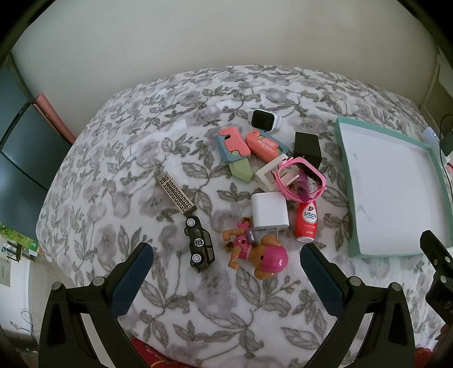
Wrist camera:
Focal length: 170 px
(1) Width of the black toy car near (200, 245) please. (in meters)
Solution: around 0.026 meters
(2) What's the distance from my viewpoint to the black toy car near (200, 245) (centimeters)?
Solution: around 19.0 centimeters
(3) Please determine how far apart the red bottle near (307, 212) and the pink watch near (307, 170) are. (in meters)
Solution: around 0.051 meters
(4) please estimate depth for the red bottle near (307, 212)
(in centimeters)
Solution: around 19.2 centimeters
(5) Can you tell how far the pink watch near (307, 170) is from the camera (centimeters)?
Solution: around 19.5 centimeters
